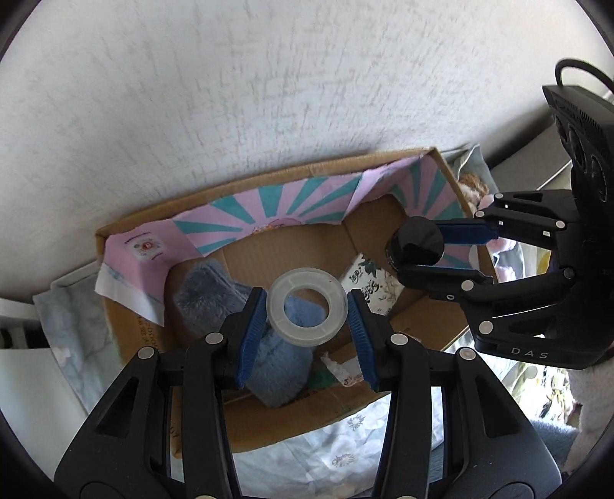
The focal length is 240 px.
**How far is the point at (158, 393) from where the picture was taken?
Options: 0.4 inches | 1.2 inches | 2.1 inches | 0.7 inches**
2.1 inches

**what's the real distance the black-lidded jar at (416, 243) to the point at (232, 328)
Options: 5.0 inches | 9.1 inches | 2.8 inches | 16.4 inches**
5.0 inches

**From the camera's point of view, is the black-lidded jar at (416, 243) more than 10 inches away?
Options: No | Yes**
No

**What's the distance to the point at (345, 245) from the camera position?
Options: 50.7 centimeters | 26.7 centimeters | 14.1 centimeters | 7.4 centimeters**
26.7 centimeters

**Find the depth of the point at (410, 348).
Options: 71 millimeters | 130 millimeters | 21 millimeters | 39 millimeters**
71 millimeters

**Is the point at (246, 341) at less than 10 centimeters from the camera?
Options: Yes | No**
Yes

